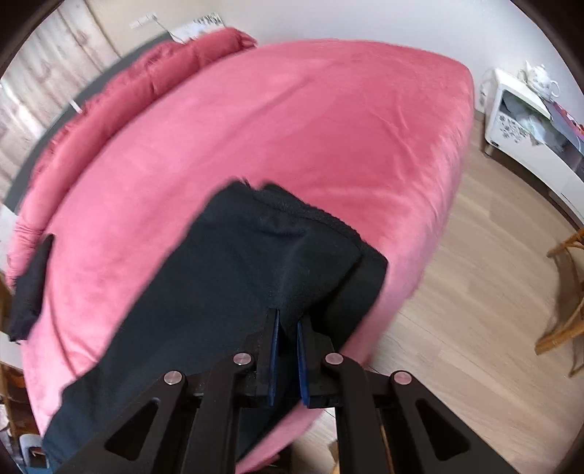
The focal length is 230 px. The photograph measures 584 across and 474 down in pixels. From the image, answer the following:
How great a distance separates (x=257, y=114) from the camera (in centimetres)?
25.8

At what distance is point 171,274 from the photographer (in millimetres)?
162

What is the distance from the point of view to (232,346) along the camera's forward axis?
12.5 centimetres

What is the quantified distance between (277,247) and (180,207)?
133mm

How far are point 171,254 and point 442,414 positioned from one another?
0.665 feet

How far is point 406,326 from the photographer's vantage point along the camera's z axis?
519mm

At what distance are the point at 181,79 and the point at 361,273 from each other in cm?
91.5

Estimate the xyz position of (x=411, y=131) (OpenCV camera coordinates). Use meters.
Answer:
(0.131, -0.129, 0.186)

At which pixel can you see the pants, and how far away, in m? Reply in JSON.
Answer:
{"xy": [256, 255], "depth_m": 0.141}

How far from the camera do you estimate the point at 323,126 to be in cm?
21.4

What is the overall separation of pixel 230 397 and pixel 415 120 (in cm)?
28.9

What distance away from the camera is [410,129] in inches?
7.41

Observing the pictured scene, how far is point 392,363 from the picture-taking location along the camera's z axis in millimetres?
486

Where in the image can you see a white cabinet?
[529, 120]

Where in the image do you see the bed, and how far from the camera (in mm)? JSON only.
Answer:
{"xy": [292, 127], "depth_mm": 224}

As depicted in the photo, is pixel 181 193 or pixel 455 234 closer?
pixel 181 193

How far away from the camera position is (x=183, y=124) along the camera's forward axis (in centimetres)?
31.9

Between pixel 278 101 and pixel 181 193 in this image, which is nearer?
pixel 181 193

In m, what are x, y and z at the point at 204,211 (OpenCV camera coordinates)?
(-0.069, -0.035, 0.173)

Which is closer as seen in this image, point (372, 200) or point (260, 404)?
point (260, 404)
